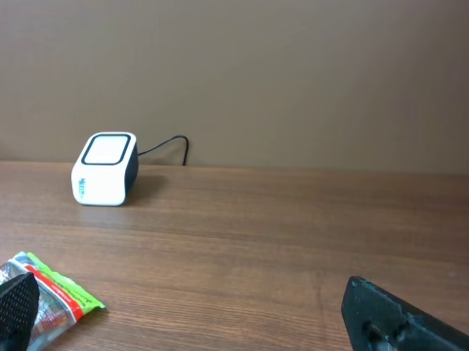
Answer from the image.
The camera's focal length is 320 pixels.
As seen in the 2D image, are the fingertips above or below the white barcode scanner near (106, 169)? below
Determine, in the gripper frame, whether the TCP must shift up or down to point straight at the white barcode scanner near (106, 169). down
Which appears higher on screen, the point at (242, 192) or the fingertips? the point at (242, 192)
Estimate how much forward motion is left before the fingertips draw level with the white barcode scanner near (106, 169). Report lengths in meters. 0.383 meters
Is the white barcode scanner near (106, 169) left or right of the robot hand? left
